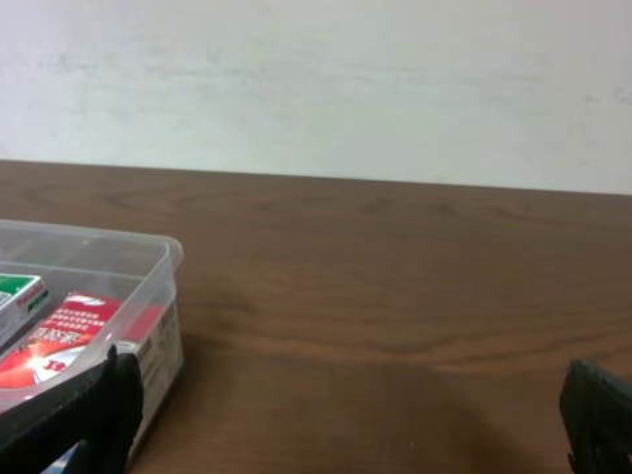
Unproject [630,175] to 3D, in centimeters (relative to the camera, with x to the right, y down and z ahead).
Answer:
(43.1, -8.4, 54.9)

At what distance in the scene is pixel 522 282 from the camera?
1.305 feet

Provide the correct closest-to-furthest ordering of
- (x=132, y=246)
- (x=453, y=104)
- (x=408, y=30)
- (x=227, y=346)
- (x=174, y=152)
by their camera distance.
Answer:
(x=132, y=246) < (x=227, y=346) < (x=408, y=30) < (x=453, y=104) < (x=174, y=152)

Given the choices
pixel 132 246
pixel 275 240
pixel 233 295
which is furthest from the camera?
pixel 275 240

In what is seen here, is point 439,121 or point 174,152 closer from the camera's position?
point 439,121

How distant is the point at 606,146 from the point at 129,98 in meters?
0.646

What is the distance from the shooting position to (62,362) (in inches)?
9.34

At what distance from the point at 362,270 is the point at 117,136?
0.430 m

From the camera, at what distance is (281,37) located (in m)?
0.534

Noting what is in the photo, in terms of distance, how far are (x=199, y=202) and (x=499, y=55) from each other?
41.4 cm

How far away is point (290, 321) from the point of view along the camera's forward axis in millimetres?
358

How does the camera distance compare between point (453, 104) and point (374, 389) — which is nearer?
point (374, 389)

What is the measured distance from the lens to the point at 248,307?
1.227 ft

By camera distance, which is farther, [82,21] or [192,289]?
[82,21]

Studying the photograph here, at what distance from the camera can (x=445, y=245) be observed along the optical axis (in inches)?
17.96

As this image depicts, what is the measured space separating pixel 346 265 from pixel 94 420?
1.157 feet

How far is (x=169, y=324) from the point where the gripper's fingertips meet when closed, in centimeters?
21.5

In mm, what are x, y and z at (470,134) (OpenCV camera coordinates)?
(208, -137, 556)

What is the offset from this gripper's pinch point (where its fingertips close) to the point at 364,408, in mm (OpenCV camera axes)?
(25, 80, 188)

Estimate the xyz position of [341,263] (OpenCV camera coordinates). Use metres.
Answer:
(0.027, 0.027, 0.430)

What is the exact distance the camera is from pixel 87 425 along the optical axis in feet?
0.264

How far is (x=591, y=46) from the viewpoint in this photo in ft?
1.588

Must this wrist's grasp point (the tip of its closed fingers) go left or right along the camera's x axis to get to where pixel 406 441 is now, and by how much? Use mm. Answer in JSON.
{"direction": "right", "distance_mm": 49}

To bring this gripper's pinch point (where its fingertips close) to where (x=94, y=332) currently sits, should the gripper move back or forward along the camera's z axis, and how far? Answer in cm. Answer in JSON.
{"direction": "forward", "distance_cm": 16.1}

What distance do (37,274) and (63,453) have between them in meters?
0.285

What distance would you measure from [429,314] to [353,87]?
0.325 meters

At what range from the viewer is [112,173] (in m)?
0.627
